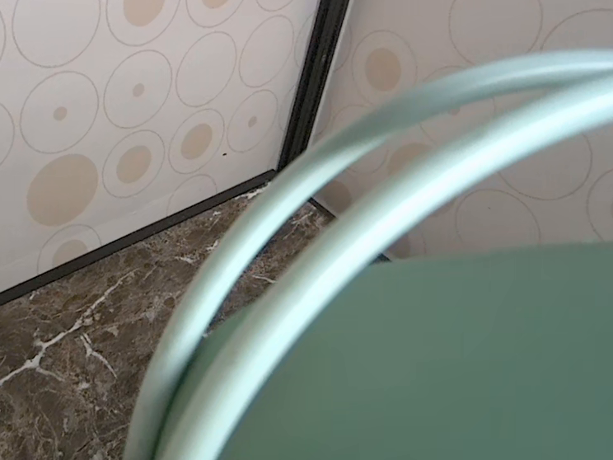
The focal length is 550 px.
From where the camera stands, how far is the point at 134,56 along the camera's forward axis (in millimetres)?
630

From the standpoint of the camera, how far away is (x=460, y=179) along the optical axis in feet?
0.24

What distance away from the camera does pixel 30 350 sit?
0.60m

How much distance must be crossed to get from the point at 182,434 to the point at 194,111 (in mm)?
735

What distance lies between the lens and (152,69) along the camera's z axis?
0.67 m

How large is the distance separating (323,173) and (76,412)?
575mm

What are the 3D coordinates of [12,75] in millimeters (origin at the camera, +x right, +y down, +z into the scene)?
(-307, -153, 519)

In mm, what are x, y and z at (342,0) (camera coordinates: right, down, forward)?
(43, -307, 823)

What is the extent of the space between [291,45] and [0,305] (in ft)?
1.78

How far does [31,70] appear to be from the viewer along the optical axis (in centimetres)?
53.4

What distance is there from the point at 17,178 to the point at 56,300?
6.17 inches

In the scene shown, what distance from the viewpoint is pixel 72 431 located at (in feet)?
1.82

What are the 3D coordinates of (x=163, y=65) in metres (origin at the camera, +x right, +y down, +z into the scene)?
(-0.181, -0.196, 0.674)

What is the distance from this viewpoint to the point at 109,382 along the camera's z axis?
60.8 centimetres

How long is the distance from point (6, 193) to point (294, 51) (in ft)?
1.55

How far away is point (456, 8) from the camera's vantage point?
0.75m

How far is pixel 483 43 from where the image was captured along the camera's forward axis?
0.75 m
